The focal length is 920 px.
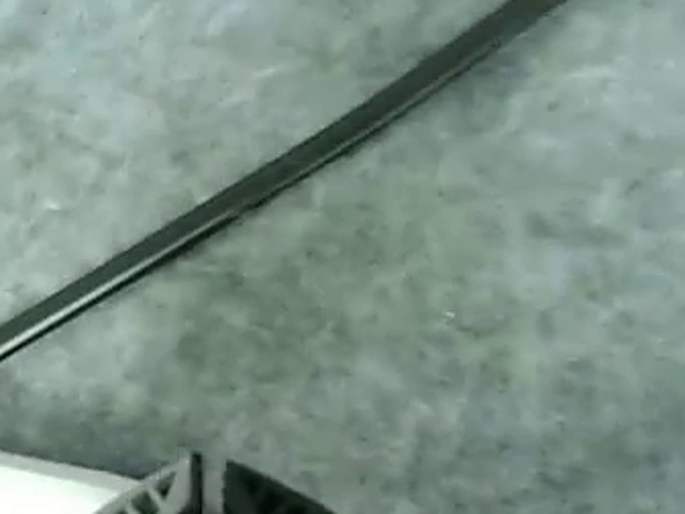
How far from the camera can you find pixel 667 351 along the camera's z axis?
145 mm

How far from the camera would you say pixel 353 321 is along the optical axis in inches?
5.95

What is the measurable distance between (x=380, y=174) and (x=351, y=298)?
0.021 m

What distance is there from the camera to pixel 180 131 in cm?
15.8

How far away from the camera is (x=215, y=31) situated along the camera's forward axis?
0.522 feet

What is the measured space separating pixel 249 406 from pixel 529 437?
0.046 m

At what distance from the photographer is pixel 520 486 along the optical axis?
0.145 metres

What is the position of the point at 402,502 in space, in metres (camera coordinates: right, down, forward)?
(0.010, 0.040, 0.147)

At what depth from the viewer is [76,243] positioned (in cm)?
15.8

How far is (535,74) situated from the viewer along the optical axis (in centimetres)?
15.2

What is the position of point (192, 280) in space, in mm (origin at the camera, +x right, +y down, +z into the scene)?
(-25, 4, 155)

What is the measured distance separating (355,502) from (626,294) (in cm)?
5.4

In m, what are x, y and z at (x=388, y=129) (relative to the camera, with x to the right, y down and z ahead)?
(0.007, -0.021, 0.154)

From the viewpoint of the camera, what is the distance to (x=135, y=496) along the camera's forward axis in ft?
0.364

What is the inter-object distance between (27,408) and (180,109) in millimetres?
58

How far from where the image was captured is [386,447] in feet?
0.486

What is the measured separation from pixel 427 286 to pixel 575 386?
2.8cm
